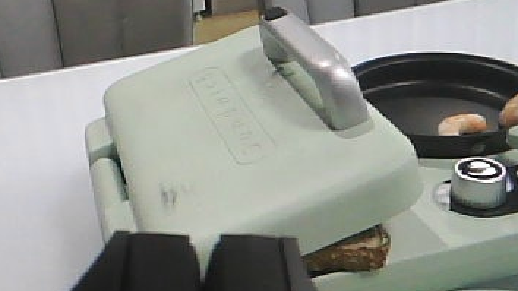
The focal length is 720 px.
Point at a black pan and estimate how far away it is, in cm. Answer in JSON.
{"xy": [417, 88], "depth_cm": 63.6}
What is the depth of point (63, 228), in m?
0.59
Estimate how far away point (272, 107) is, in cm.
47.7
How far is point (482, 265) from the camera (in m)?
0.44
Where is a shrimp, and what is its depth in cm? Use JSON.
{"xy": [457, 125], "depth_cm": 55.0}
